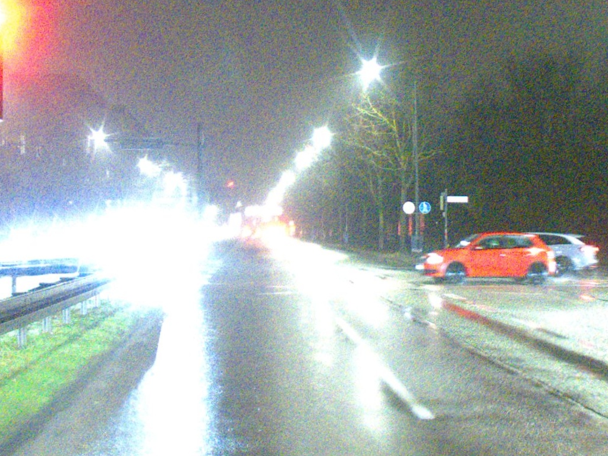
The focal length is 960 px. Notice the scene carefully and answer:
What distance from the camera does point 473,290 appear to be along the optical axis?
24.2 m

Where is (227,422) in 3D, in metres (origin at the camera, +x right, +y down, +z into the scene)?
(-0.64, 1.56, 8.05)

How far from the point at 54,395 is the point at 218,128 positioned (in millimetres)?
34292

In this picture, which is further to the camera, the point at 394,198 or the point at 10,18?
the point at 394,198

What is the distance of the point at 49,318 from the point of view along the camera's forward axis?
11.9 meters

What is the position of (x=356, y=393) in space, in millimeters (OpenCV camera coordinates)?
(516, 1571, 9529)

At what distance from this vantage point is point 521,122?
222 ft

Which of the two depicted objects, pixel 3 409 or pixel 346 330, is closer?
pixel 3 409

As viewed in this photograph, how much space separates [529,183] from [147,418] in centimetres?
6562

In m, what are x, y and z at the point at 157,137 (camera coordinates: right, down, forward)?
(-6.92, -4.06, 45.31)

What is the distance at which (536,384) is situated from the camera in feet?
33.6

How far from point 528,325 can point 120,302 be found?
7.17 meters

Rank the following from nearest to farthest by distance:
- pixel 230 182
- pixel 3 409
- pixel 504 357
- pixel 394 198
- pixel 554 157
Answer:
pixel 3 409, pixel 504 357, pixel 230 182, pixel 394 198, pixel 554 157

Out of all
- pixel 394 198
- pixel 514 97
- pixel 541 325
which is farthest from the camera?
pixel 514 97

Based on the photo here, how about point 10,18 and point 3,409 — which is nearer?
point 3,409

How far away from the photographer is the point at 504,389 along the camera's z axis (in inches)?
388

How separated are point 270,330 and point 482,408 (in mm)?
6733

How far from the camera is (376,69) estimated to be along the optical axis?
5354 centimetres

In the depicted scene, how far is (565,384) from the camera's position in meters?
10.2

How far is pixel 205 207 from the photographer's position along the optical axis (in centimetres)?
4210

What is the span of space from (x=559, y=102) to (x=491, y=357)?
6137 cm

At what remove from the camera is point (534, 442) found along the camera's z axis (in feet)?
23.9

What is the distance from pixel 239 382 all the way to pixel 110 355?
5.55 feet
